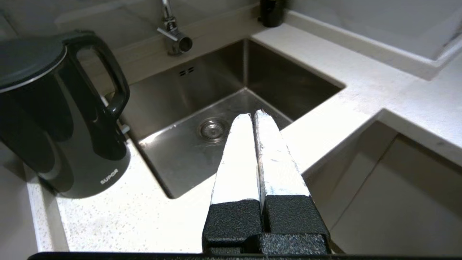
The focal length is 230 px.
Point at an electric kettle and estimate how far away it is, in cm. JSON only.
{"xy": [53, 115], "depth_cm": 29.2}
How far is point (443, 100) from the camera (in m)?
0.530
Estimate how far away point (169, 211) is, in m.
0.377
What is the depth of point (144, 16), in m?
0.653
